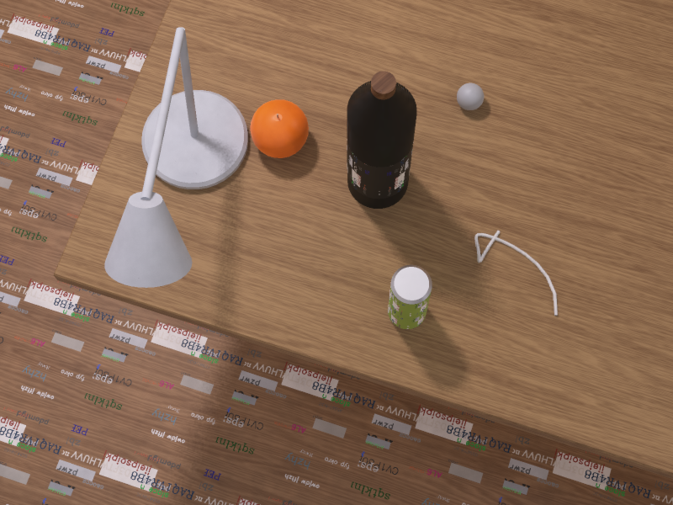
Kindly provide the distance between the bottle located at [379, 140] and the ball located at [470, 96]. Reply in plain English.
It comes to 0.9 feet.
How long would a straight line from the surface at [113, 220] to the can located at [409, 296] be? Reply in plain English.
Around 1.5 feet.
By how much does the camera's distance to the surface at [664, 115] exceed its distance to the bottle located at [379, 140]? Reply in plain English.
Something like 0.9 feet.
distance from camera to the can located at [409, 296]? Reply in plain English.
That's 4.9 feet.
